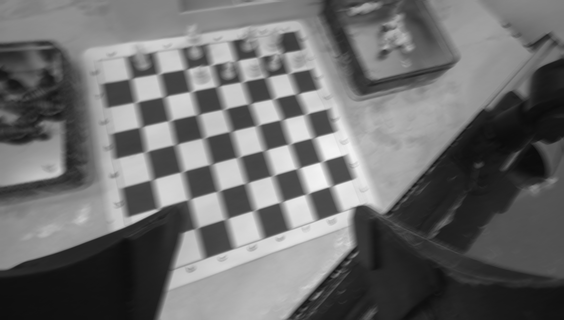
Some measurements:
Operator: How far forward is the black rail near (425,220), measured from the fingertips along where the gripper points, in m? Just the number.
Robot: 0.13
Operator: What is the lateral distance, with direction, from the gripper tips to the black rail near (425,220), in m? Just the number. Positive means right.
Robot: +0.20
